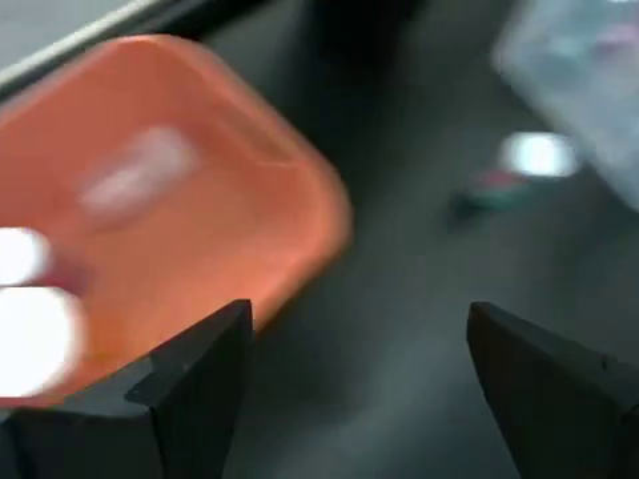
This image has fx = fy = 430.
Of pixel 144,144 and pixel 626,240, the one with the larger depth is pixel 626,240.
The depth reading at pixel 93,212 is 24 cm.
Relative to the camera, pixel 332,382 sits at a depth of 25 cm.
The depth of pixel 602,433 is 6 cm.
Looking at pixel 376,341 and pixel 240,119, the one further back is pixel 376,341.
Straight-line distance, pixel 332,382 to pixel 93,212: 17 cm.
